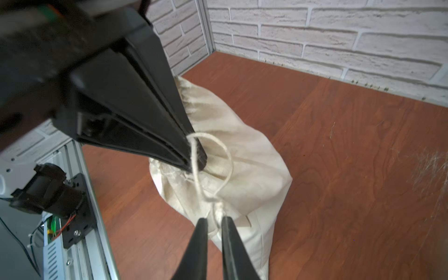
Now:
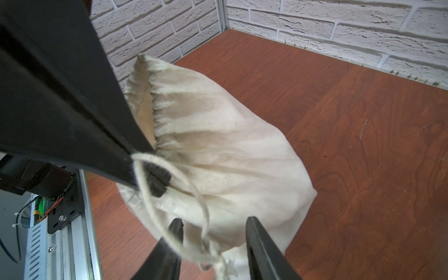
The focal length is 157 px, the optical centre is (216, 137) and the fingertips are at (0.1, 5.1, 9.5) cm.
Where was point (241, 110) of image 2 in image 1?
[238, 118]
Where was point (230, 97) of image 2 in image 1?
[230, 108]
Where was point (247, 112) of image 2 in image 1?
[241, 120]
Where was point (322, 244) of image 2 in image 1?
[305, 226]
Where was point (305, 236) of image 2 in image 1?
[292, 222]
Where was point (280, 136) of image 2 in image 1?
[265, 138]
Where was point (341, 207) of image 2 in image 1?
[318, 194]
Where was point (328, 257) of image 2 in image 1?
[311, 235]
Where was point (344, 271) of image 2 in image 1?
[324, 245]
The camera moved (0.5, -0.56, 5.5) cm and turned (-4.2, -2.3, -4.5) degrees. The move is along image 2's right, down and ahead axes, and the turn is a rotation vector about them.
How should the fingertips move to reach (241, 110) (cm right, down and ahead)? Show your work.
In image 1: (238, 118)
Lens distortion: small
With the camera's turn undone = (238, 118) rotated by (4.2, 2.3, 4.5) degrees = (247, 108)
Disparity in x = 247 - 241 = 6 px, too small to triangulate
Depth: about 13.3 cm
Right of the camera = (x - centre x) * depth / focal length = (241 - 216) * 13.3 / 157 = 2.1 cm
Down from the camera = (y - centre y) * depth / focal length = (110 - 137) * 13.3 / 157 = -2.3 cm
From the fingertips = (right, down, depth) - fingertips = (2.1, -2.3, 13.3) - (0.1, 5.1, 9.5) = (2.0, -7.4, 3.8) cm
Between the fingers? no
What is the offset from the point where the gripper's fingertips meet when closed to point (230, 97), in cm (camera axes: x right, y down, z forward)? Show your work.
In image 1: (230, 108)
Lens distortion: small
With the camera's turn undone = (230, 108) rotated by (4.2, 2.3, 4.5) degrees = (239, 97)
Disparity in x = 239 - 230 = 9 px, too small to triangulate
Depth: about 13.0 cm
Right of the camera: about 1.2 cm
Down from the camera: about -3.1 cm
From the fingertips = (right, down, depth) - fingertips = (1.2, -3.1, 13.0) - (0.1, 5.1, 9.5) = (1.1, -8.2, 3.5) cm
Between the fingers? no
